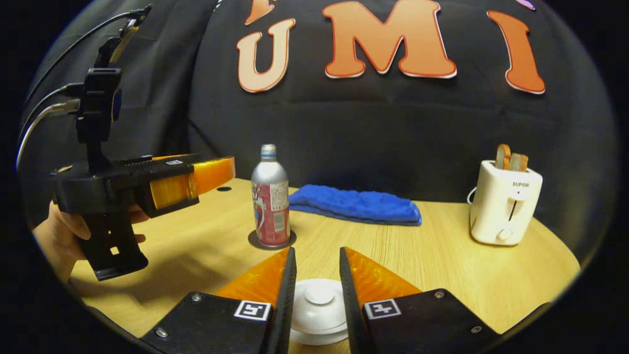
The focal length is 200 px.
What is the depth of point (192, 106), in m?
0.876
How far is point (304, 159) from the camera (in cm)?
66.5
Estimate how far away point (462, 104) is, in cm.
39.2
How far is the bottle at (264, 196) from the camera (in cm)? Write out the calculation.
Physical size ≈ 5.8 cm
Edge pixels: (252, 197), (288, 195)
Size in pixels = √((288 − 252)² + (197 − 195)²) = 36 px
Distance = focal length × physical size ÷ size in pixels = 200 × 5.8 ÷ 36 = 32.2 cm
